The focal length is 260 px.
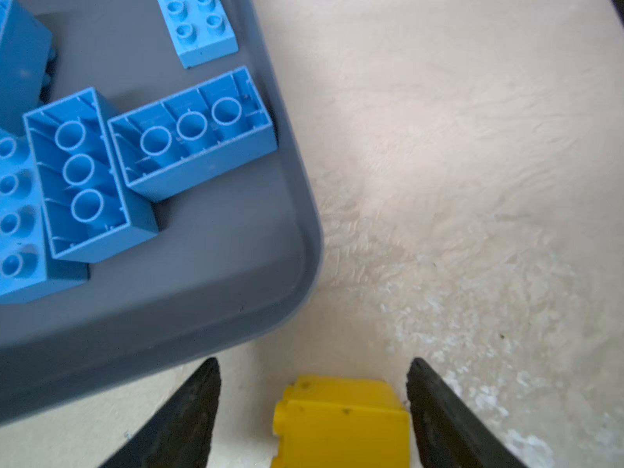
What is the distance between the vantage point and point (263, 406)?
0.370 ft

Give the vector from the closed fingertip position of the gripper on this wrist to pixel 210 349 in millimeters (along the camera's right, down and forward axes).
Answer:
(-31, -17, -14)

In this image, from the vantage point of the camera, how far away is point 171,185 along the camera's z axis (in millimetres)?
117

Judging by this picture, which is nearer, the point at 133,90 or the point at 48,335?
the point at 48,335

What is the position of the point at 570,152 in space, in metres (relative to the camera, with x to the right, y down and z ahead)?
(0.129, -0.038, 0.129)

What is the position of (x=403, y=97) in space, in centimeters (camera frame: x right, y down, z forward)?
(4.9, -6.8, 13.9)

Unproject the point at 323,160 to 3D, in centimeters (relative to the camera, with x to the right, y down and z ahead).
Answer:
(0.6, -3.5, 13.4)

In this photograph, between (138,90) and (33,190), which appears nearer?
(33,190)

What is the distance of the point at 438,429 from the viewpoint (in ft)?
0.25

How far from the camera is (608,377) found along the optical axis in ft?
0.35

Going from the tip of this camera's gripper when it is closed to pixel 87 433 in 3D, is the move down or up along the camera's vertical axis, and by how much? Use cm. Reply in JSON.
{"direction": "down", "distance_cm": 3.0}

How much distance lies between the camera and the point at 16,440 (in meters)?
0.12

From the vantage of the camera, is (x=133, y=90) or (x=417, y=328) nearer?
(x=417, y=328)

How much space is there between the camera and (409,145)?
0.438ft

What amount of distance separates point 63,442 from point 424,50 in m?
0.25

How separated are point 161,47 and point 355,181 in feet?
0.44

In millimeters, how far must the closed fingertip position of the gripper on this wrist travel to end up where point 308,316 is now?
29

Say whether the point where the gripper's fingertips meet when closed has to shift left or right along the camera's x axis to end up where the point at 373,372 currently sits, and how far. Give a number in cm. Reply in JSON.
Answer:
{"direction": "right", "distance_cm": 2.6}

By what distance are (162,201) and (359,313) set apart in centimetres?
10.8

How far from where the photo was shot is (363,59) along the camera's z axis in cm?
14.5

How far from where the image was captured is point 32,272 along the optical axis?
0.10 m

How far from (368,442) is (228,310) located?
0.07 metres

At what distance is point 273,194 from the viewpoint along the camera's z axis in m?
0.13

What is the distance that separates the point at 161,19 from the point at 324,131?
0.12 meters

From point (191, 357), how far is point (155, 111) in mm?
98
